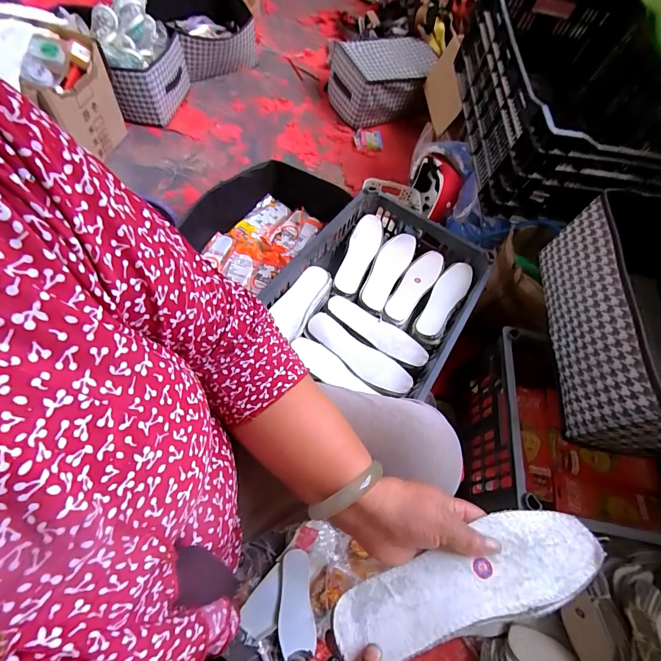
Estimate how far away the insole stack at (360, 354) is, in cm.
68.7
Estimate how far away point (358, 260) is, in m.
0.797
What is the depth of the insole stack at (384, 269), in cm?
82.6
